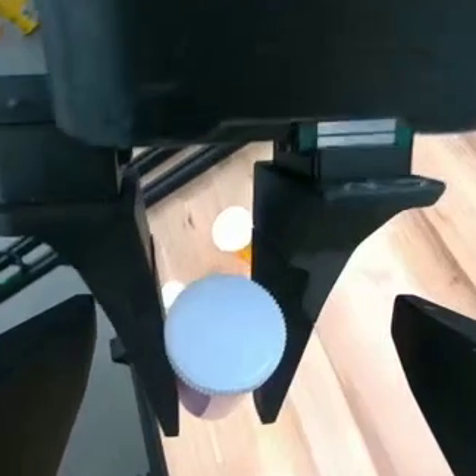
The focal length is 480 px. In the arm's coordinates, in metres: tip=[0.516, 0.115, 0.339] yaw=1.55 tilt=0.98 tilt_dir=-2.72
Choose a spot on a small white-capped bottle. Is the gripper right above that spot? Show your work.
Small white-capped bottle: at (224, 335)
Where the gripper would land: (249, 313)
Offset right in the image ≈ -0.005 m
Offset up in the image ≈ -0.005 m
Image right, in the arm's axes = (cos(yaw), sin(yaw)) = (cos(1.55), sin(1.55)) = (0.021, 1.000)
Image up, in the arm's axes = (-sin(yaw), cos(yaw)) = (-1.000, 0.021)
Move = offset right × image right + offset up × image up = -0.005 × (0.021, 1.000) + (-0.005) × (-1.000, 0.021) = (0.005, -0.005) m
New position = tip + move = (0.516, 0.115) + (0.005, -0.005) = (0.521, 0.110) m
Distance to move = √(0.005² + (-0.005)²) = 0.007 m
Lined up (within 0.02 m)? 0.007 < 0.02, so yes
